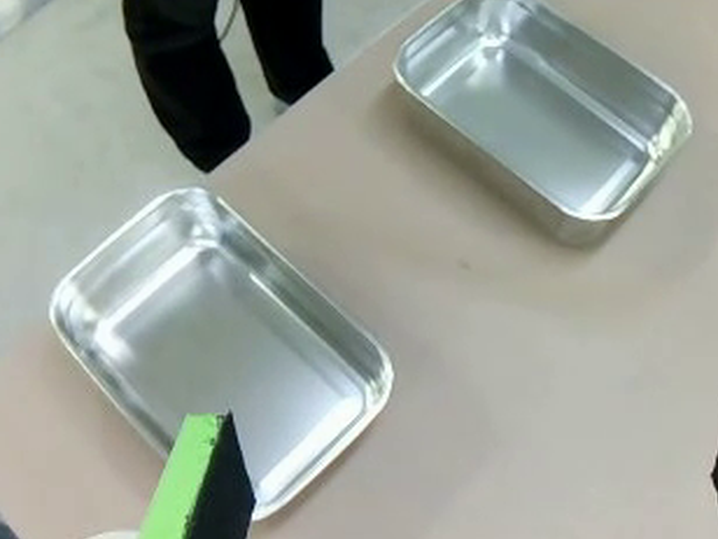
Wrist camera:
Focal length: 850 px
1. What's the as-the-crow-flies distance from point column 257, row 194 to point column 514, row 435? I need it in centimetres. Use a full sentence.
Point column 514, row 435 lies at a distance from point column 257, row 194 of about 22.9 centimetres.
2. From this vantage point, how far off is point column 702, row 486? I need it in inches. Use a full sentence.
Seen from the camera, point column 702, row 486 lies at a depth of 18.8 inches.
